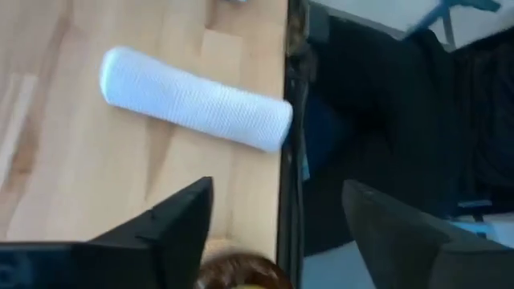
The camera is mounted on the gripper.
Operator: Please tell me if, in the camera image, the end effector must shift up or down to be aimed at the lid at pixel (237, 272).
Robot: Camera frame says down.
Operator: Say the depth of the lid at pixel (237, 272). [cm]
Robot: The camera is 15.2 cm from the lid at pixel (237, 272).
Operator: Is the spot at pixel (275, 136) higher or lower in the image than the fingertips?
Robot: In the image, the spot at pixel (275, 136) appears higher than the fingertips.
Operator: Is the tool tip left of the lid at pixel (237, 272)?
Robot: No
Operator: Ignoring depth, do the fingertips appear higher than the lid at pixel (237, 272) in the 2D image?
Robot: Yes.
